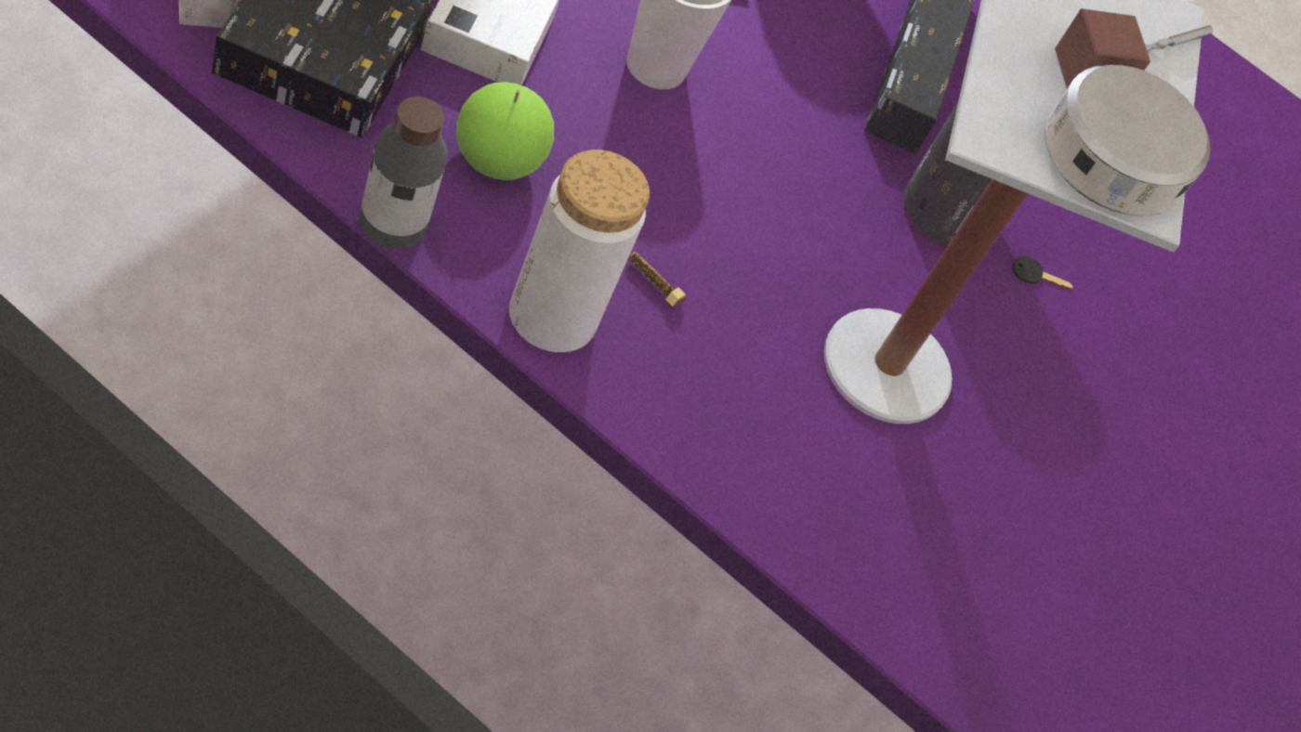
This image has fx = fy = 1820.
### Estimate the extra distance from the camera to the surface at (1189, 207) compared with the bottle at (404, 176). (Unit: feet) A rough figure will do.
1

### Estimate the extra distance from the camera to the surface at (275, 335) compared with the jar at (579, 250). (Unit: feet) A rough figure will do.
3

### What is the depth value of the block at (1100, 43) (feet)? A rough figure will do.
3

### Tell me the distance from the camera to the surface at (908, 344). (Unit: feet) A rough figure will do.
4

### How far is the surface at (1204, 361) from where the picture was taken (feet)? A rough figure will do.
5

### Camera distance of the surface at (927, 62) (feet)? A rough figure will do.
5

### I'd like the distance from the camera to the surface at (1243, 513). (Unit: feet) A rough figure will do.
4

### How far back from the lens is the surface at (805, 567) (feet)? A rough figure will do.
4

